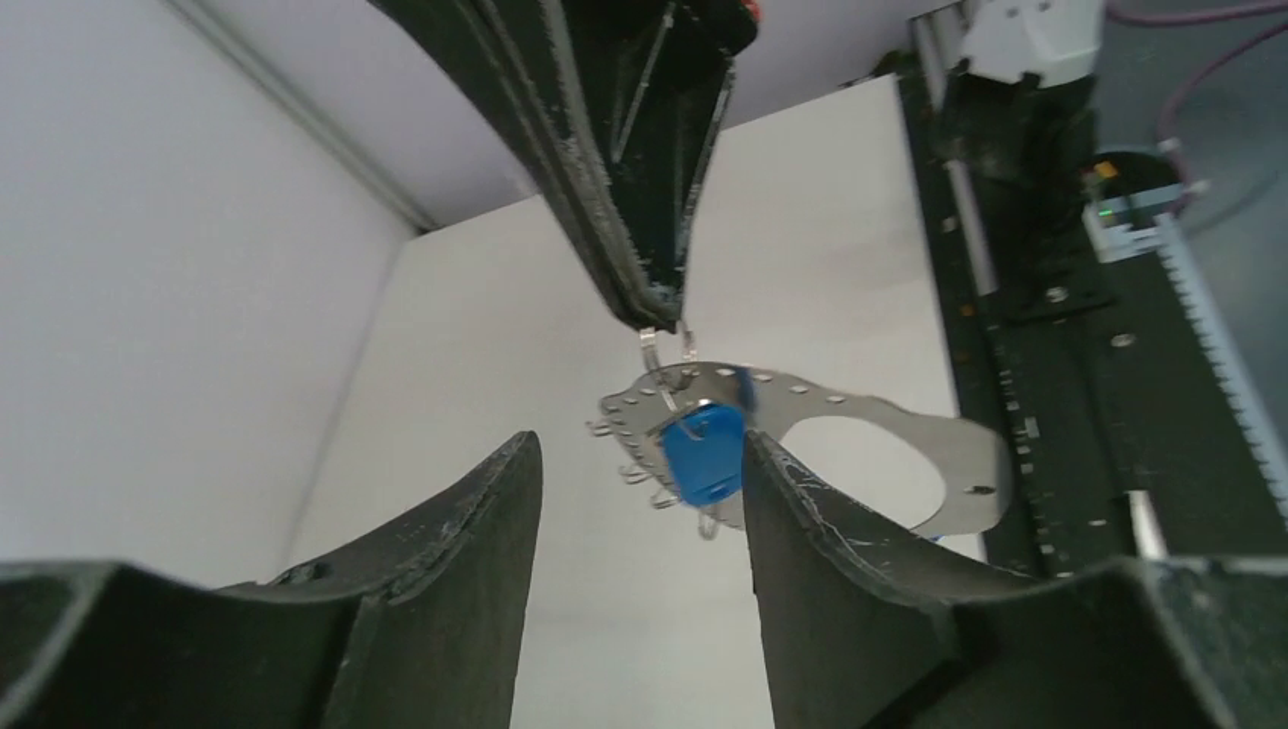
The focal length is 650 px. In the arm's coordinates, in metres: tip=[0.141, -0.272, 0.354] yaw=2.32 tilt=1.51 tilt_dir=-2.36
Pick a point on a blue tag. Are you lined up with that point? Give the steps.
Blue tag: pixel (703, 459)
Going straight down, the gripper lands at: (675, 476)
Gap right in the picture ≈ 0.008 m
Gap up in the picture ≈ 0.004 m
Picture right, in the arm's axes = (cos(yaw), sin(yaw)) = (cos(2.32), sin(2.32)) = (-0.681, 0.732)
Picture up, in the arm's axes = (-sin(yaw), cos(yaw)) = (-0.732, -0.681)
Move = gap right * picture right + gap up * picture up = 0.008 * (-0.681, 0.732) + 0.004 * (-0.732, -0.681) = (-0.008, 0.003) m
New position = tip + move = (0.141, -0.272) + (-0.008, 0.003) = (0.133, -0.269) m
Distance to move = sqrt((-0.008)^2 + 0.003^2) = 0.009 m
Lined up (within 0.02 m)? 0.009 < 0.02, so yes
